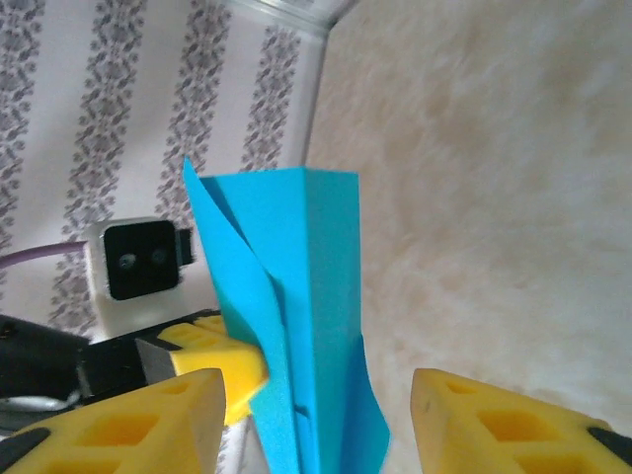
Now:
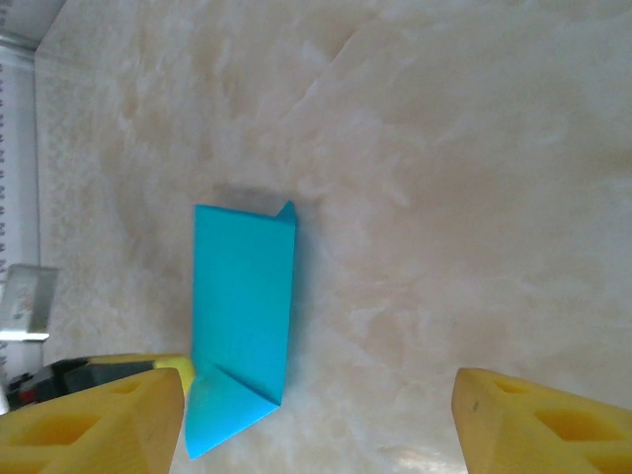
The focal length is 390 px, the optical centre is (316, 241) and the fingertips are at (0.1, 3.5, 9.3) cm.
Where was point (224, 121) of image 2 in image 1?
[580, 153]
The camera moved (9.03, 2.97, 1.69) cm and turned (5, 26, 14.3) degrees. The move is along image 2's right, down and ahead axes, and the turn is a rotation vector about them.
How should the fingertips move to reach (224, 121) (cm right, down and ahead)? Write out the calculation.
Same point in image 1: (580, 153)
Lens distortion: small
Without the rotation = (580, 153) rotated by (-5, -26, -14.3) degrees = (351, 167)
Parallax in x = 351 − 224 = 127 px
Pixels from centre = 351 − 316 = 35 px
Depth = (focal length × move right − pixels from centre × move ahead) / parallax = (390 × 9.03 − 35 × 1.69) / 127 = (3521.7 − 59.15) / 127 = 3462.55 / 127 = 27.3 cm
Right of the camera = (x − centre x) × depth / focal length = (224 − 316) × 27.3 / 390 = -6.4 cm
Down from the camera = (y − centre y) × depth / focal length = (121 − 241) × 27.3 / 390 = -8.4 cm
From the fingertips = (right, down, depth) − fingertips = (-6.4, -8.4, 27.3) − (0.1, 3.5, 9.3) = (-6.5, -11.9, 18.0) cm
If I closed now, would that point be between the fingertips? no
